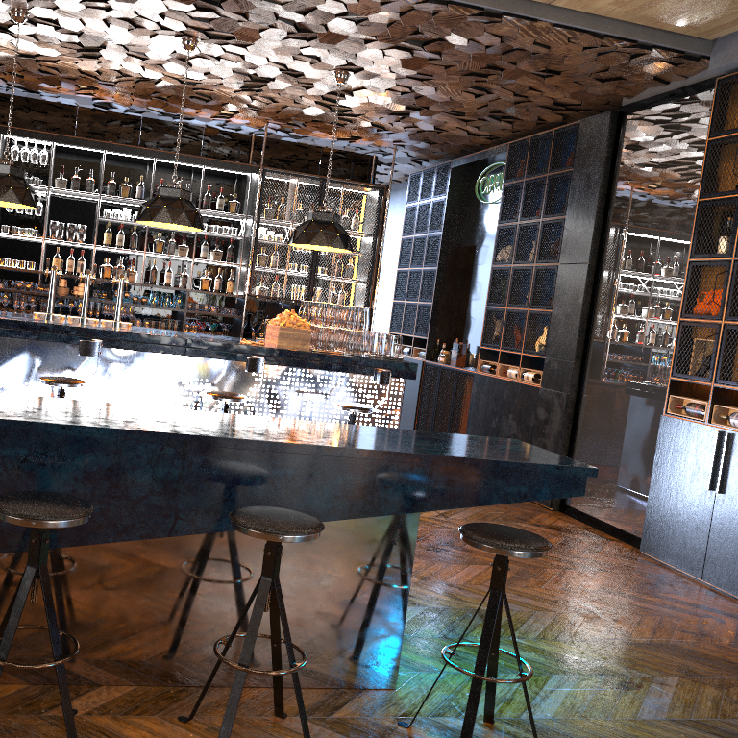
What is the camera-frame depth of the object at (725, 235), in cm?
607.6
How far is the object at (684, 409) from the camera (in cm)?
610.2
